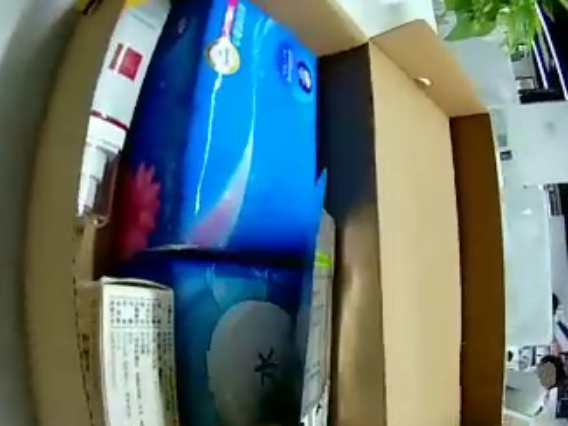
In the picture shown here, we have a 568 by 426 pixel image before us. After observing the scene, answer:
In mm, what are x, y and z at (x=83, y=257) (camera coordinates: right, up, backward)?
(-90, -16, -146)

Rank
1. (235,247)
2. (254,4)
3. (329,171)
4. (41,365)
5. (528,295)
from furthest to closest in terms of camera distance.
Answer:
(528,295) → (329,171) → (254,4) → (235,247) → (41,365)

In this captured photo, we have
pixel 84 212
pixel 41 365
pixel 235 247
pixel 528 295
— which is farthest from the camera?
pixel 528 295

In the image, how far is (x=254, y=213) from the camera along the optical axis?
0.16 meters

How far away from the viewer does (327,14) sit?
0.634 ft

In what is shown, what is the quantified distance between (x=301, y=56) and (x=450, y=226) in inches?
7.09

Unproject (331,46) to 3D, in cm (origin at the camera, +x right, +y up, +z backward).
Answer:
(2.6, 10.9, -22.2)

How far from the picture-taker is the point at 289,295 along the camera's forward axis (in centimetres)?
17.8

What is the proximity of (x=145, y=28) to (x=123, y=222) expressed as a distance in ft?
0.30

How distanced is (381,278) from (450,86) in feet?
0.60

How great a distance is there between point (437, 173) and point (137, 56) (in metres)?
0.23

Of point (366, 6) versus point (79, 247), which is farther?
point (366, 6)

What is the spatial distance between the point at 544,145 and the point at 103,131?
5333 millimetres

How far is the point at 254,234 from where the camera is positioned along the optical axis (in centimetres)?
16.5

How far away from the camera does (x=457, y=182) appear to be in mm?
312

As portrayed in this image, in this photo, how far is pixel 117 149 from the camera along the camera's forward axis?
0.472 ft

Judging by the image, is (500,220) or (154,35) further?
(500,220)

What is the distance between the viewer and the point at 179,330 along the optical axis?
0.13 meters

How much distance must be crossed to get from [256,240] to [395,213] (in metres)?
0.09

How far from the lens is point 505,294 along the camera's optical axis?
0.27 meters

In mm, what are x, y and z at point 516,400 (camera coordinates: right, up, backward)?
(1415, -1146, -1734)

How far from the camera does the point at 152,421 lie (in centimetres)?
9.6

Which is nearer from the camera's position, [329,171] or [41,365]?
[41,365]
